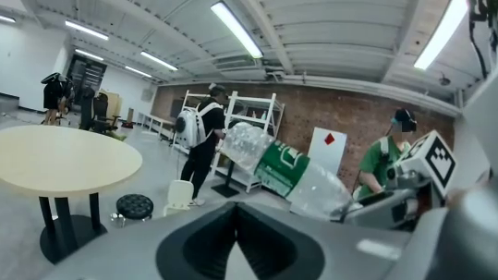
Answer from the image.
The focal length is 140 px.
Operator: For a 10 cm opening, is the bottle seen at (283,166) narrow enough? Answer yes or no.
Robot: yes
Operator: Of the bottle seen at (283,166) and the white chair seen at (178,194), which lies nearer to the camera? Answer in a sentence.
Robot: The bottle seen at (283,166) and the white chair seen at (178,194) differ in depth, and the closer of them is the bottle.
